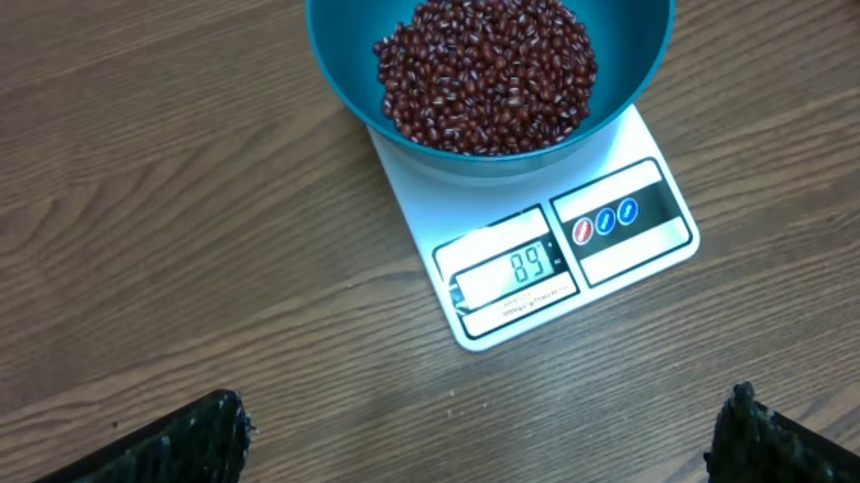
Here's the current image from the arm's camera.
### how about the blue bowl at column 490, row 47, up or down from the gripper axis in the gripper cam? Answer in a sentence.
To aim directly at the blue bowl, the end effector must shift, in its own camera frame, up.

### how much to nudge the hand left or right for the white scale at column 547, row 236
[millimeters] Answer in a sentence.
The horizontal offset in the image from the tool tip to the white scale is 34 mm right.

### How far forward is the white scale, measured from the fingertips along where the gripper points? [millimeters] Answer in a sentence.
Looking down the gripper's axis, the fingertips are behind the white scale by 184 mm.

### Along the line the hand is pointing, how far ahead of the fingertips does the blue bowl lie? [millimeters] Answer in a sentence.
Along the gripper's pointing direction, the blue bowl lies ahead of the fingertips by 224 mm.

